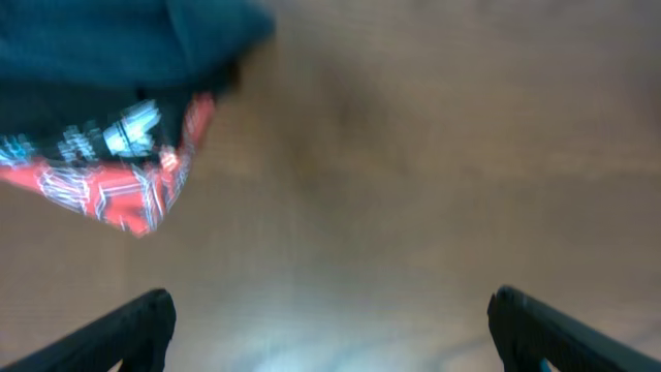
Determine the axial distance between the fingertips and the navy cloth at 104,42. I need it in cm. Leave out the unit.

22.9

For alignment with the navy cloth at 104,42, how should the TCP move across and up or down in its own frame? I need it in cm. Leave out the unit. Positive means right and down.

[-19.0, -5.8]

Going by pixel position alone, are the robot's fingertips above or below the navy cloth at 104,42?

below

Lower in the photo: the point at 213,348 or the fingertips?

the point at 213,348

